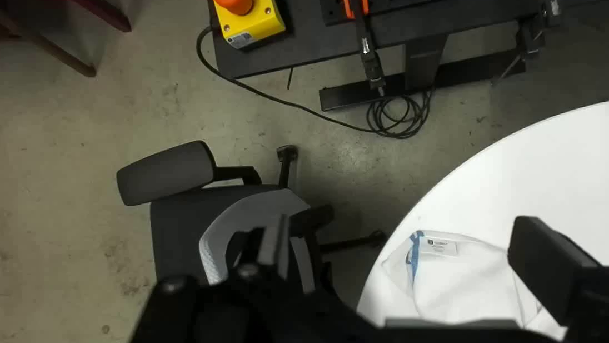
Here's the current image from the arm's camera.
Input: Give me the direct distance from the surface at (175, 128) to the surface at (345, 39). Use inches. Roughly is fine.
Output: They're about 48 inches apart.
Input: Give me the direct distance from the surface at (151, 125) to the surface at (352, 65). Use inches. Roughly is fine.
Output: They're about 32 inches apart.
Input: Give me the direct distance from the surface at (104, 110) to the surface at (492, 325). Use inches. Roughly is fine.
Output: They're about 73 inches apart.
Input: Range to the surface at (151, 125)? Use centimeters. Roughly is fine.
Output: That's 165 centimeters.
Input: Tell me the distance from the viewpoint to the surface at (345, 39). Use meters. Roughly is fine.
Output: Around 0.56 meters.
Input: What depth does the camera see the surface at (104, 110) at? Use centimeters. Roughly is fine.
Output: The camera is 170 centimeters from the surface at (104, 110).
